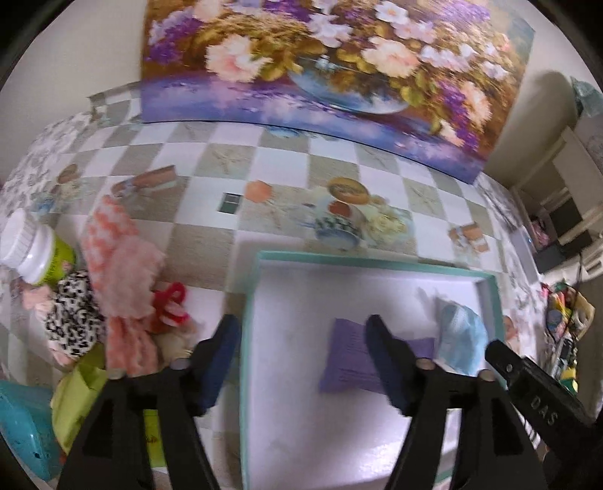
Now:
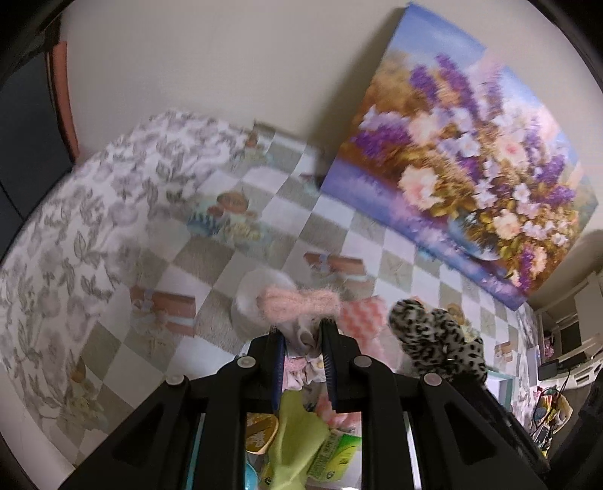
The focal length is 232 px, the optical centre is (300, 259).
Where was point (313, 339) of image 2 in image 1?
moved
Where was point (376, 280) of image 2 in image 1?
[190, 179]
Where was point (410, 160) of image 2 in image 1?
[208, 39]
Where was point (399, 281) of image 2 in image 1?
[229, 169]
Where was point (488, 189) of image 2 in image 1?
[331, 22]
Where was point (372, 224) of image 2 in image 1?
[199, 126]
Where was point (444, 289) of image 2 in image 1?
[319, 162]
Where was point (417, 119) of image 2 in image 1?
[200, 2]
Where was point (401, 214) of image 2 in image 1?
[227, 99]
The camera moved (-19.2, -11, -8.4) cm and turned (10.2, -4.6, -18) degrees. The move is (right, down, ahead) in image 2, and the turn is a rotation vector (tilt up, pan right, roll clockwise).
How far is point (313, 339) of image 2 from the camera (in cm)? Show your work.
Same point in image 1: it moved, so can't triangulate
Depth ≈ 10.5 cm
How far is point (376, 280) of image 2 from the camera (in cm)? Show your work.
Same point in image 1: (190, 179)
Lens distortion: too large to triangulate
Depth ≈ 33.7 cm
